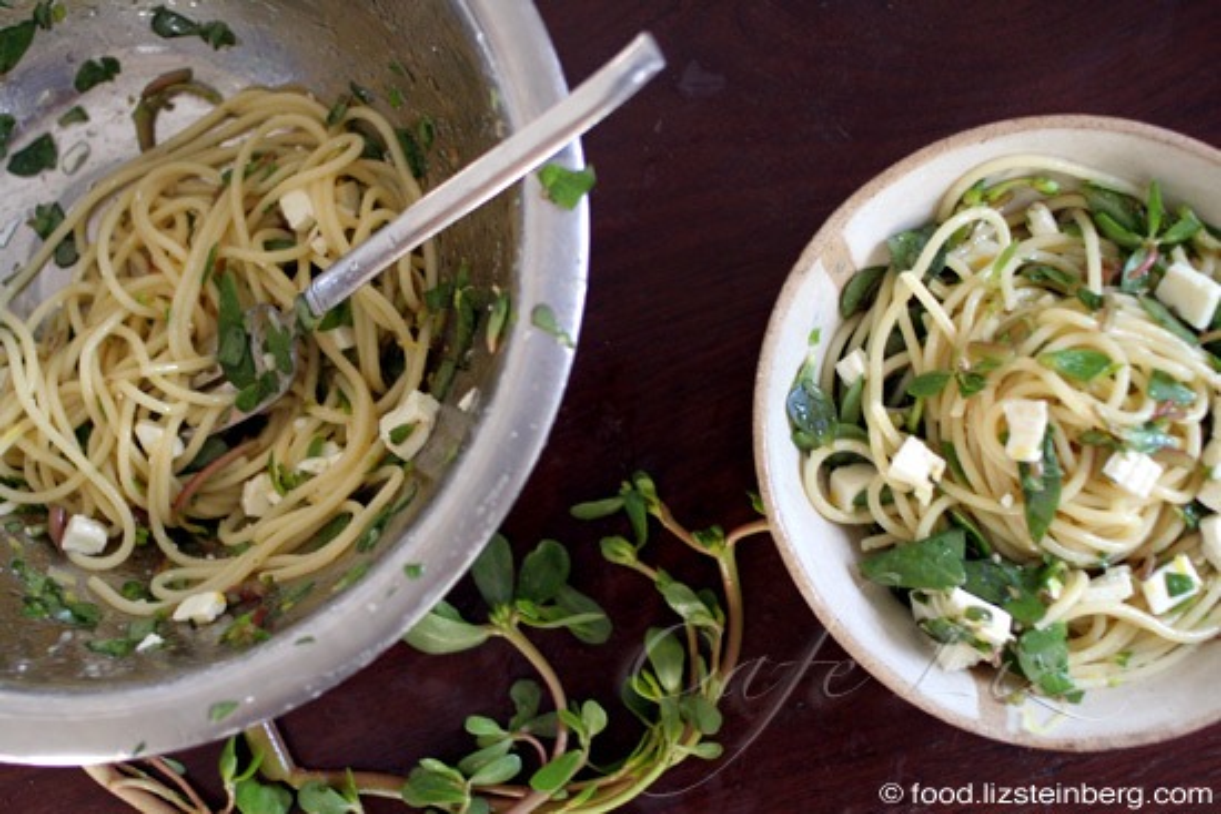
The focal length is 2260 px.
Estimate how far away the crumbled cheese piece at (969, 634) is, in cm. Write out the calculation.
Endpoints: (915, 620), (1012, 621)
True size ≈ 2.5 cm
Apparent size = sqrt((1012 - 915)^2 + (621 - 620)^2) = 97 px
Depth = focal length * true size / apparent size = 2260 * 2.5 / 97 = 58.2 cm
